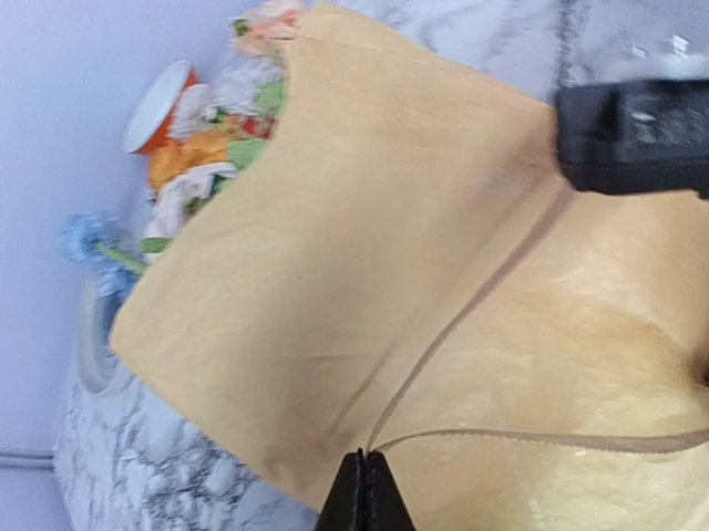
Q: Can the camera see the paper right now?
A: Yes.
Q: Work out how far the point at [479, 431] is from the camera's viewpoint. No need to be exact.
A: 14 cm.
Q: Now find how far the point at [596, 466] is from the point at [487, 486]. No need to be exact.
A: 4 cm.
